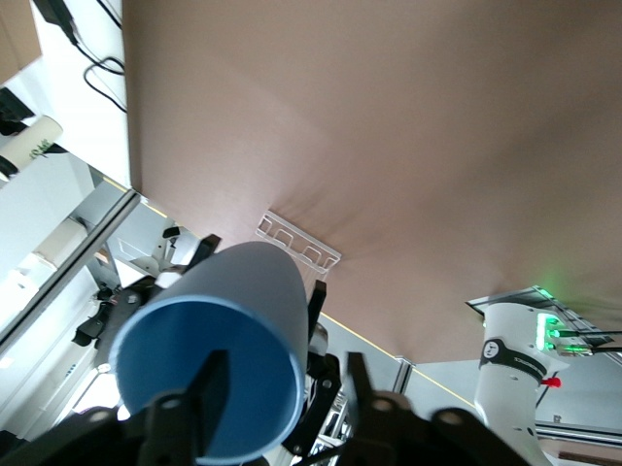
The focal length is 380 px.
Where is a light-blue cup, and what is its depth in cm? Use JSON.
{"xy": [238, 303], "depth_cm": 15.2}
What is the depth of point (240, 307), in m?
0.151
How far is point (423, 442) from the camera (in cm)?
10.4
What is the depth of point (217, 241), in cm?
28.1
